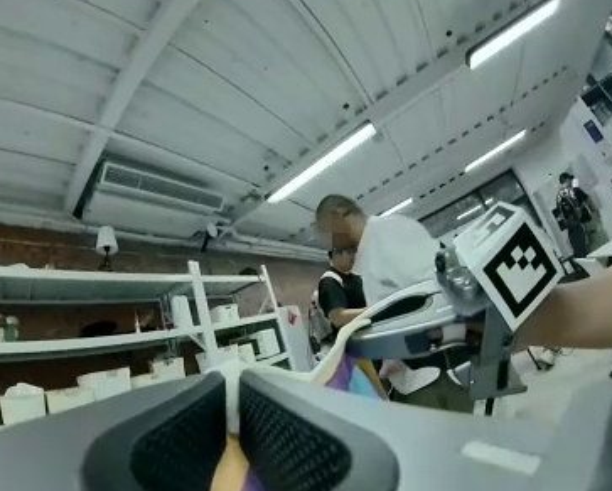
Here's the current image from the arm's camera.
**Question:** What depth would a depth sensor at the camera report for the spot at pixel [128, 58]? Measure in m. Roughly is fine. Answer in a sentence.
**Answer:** The spot at pixel [128, 58] sits about 1.0 m away.

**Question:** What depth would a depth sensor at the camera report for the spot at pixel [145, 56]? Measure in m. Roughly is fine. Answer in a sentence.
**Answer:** The spot at pixel [145, 56] sits about 1.0 m away.

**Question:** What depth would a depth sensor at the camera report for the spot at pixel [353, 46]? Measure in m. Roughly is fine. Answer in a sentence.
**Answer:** The spot at pixel [353, 46] sits about 1.7 m away.

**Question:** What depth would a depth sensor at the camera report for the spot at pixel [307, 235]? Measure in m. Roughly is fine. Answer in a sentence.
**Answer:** The spot at pixel [307, 235] sits about 4.9 m away.

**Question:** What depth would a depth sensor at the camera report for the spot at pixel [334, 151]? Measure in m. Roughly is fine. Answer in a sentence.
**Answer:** The spot at pixel [334, 151] sits about 2.2 m away.

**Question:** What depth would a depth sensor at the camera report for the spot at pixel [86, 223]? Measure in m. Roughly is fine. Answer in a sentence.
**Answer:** The spot at pixel [86, 223] sits about 1.7 m away.

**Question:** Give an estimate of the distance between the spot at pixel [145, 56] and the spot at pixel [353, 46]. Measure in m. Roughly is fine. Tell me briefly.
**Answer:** About 1.5 m apart.

